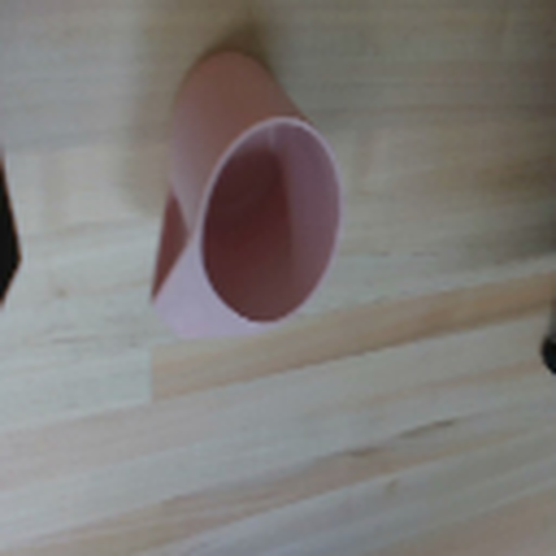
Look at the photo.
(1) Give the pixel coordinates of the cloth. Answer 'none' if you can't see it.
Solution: none
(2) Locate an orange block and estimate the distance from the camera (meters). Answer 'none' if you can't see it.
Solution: none
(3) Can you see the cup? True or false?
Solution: True.
